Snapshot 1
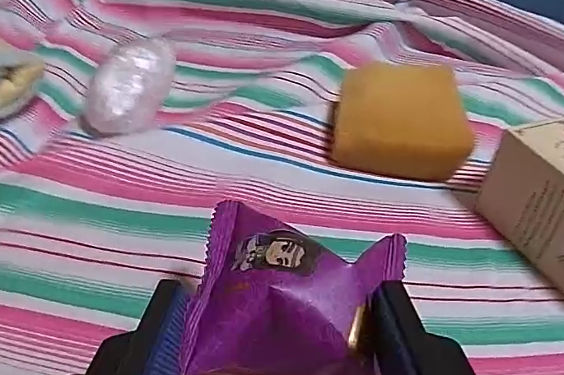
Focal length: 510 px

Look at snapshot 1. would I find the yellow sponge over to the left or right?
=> Right
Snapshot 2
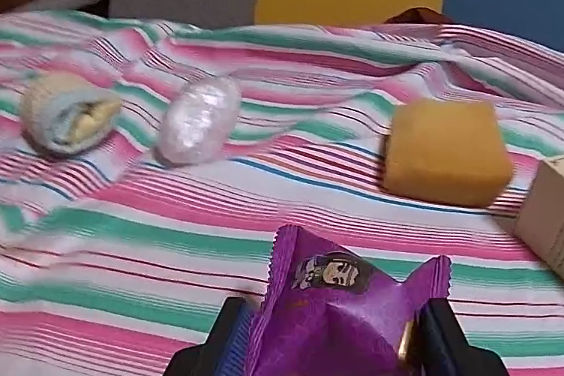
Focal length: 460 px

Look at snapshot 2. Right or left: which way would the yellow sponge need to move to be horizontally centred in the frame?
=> Left
